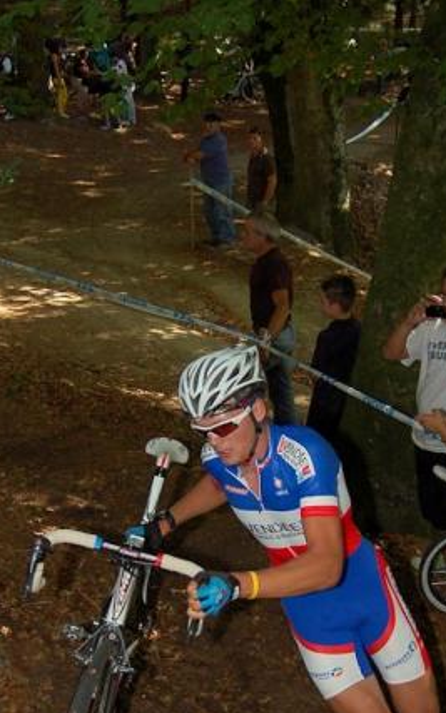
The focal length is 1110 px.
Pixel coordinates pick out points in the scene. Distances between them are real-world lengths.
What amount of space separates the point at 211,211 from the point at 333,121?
226cm

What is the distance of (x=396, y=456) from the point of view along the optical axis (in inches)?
334

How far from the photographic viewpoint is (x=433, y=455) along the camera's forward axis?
7.31 metres

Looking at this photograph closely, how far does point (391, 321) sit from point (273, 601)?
93.5 inches

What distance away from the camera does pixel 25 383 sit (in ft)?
33.5

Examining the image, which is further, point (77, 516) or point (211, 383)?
point (77, 516)

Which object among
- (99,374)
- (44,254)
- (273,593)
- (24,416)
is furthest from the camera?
(44,254)

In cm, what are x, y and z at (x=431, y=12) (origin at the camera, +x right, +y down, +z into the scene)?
(142, -232, 787)

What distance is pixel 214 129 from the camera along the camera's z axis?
1632 cm

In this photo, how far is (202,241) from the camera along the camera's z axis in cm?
1765

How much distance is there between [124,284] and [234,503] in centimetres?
1065

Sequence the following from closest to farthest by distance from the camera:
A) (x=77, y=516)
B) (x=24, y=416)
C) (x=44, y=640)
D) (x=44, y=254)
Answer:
1. (x=44, y=640)
2. (x=77, y=516)
3. (x=24, y=416)
4. (x=44, y=254)

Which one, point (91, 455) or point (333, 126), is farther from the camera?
point (333, 126)

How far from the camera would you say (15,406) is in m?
9.56

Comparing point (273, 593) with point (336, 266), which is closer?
point (273, 593)

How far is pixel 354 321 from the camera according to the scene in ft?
26.8

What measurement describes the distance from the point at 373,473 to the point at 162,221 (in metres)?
10.8

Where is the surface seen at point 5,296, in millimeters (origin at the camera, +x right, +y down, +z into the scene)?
(-2629, -712, 13657)

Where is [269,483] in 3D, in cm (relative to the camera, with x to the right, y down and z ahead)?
(20, 55, 476)

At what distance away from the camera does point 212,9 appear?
24.7ft

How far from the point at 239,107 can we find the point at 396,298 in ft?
70.1

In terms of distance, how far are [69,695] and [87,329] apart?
733cm

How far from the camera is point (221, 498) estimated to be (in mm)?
5235
